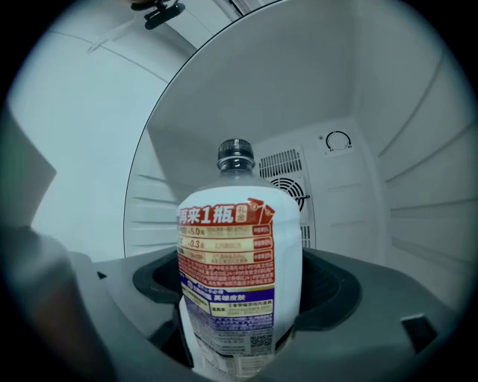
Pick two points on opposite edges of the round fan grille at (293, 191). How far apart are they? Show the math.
Real span ≈ 6.3 cm
Endpoints: (279, 177), (303, 201)
Span in the image = √((303 - 279)² + (201 - 177)²) = 34 px
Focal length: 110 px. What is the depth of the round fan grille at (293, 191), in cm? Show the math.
Distance = focal length × real span / span in the image = 110 × 6.3 / 34 = 20.4 cm
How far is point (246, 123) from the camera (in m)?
0.20
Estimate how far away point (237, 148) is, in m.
0.09
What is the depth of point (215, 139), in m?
0.24
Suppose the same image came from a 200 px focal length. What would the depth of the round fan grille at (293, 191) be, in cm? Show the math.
Distance = focal length × real span / span in the image = 200 × 6.3 / 34 = 37.1 cm
